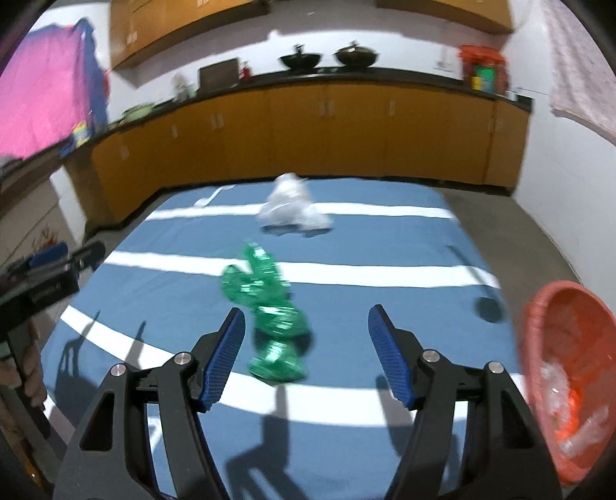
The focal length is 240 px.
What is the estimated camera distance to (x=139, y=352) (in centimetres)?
17.1

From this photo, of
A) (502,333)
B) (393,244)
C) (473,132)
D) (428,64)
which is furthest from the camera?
(428,64)

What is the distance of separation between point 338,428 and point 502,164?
1.955m

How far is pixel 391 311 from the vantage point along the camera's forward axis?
19.6 centimetres

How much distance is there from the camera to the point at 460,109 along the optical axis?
109.0cm

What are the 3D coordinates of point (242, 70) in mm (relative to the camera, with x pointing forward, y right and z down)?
(1514, -548, -1507)

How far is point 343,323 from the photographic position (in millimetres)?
192

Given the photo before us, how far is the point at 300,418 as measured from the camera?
13.2 centimetres

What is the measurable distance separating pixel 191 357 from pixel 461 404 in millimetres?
175

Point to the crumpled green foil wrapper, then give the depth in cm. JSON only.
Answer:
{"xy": [270, 312], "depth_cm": 16.6}

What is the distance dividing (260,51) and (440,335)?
2.215 metres

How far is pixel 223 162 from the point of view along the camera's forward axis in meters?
1.584

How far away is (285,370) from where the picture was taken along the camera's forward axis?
152mm

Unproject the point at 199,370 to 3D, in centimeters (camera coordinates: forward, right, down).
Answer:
(6.9, -3.8, 4.2)

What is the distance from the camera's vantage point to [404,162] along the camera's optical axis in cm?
142.2

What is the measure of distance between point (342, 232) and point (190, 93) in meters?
2.161

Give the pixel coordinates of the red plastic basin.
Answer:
[566,381]

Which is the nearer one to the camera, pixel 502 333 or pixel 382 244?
pixel 502 333

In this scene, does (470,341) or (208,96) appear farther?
(208,96)
